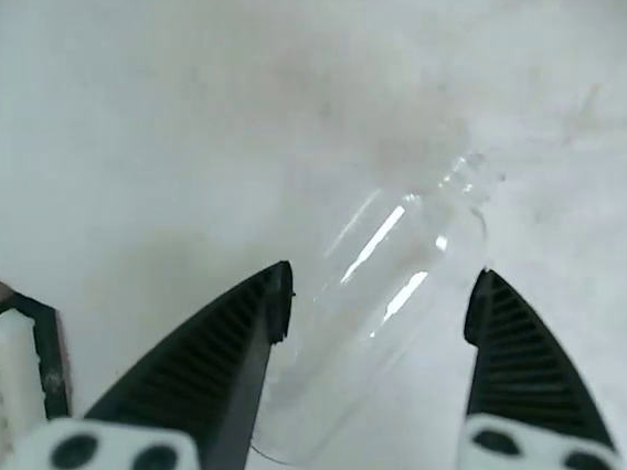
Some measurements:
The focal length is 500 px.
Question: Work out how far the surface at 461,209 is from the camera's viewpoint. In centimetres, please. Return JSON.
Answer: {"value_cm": 17.2}

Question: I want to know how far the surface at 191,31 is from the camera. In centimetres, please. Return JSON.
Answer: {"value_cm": 16.9}

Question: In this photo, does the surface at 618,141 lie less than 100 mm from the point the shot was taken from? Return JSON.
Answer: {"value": false}

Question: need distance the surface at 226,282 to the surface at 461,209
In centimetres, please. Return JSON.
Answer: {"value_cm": 8.9}

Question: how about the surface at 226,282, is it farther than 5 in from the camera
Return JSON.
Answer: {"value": true}

